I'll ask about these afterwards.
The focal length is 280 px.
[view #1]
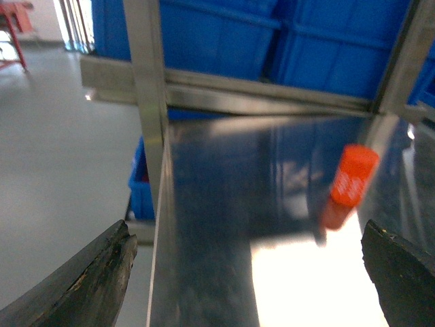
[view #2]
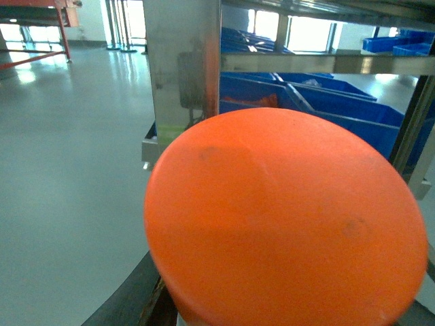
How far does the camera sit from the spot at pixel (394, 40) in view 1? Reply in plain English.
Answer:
Approximately 0.695 m.
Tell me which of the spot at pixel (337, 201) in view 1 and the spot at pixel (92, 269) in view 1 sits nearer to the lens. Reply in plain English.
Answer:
I'd say the spot at pixel (92, 269) in view 1.
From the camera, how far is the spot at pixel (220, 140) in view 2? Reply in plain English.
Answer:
Close to 0.080 m.
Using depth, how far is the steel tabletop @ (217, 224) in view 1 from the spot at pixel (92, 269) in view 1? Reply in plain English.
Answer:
It comes to 0.307 m.
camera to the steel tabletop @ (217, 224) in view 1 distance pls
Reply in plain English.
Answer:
That's 0.374 m.
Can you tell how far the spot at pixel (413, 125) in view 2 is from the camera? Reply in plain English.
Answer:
I'd say 0.763 m.
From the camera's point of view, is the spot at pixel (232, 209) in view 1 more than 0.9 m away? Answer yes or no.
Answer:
no
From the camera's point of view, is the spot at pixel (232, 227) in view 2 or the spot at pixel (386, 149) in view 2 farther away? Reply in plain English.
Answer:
The spot at pixel (386, 149) in view 2 is farther.
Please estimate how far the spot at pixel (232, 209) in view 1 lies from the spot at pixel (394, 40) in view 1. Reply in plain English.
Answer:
Somewhere around 0.646 m.
